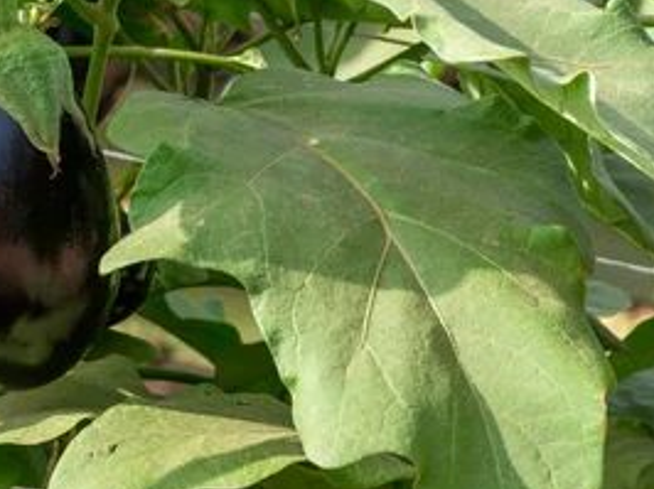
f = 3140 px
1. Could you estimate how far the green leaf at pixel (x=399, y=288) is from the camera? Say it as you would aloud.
One hundred twenty-nine centimetres
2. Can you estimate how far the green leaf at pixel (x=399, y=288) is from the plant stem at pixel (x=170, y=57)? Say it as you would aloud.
Twenty-two centimetres
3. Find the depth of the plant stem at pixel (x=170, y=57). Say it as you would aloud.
One hundred forty-six centimetres
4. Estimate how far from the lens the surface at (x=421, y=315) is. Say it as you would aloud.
One hundred twenty-eight centimetres
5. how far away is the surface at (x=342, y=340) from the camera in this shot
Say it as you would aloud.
One hundred twenty-six centimetres
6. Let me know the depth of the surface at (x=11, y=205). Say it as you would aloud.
One hundred twenty-nine centimetres
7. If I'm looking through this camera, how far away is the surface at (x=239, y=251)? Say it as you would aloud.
One hundred twenty-seven centimetres
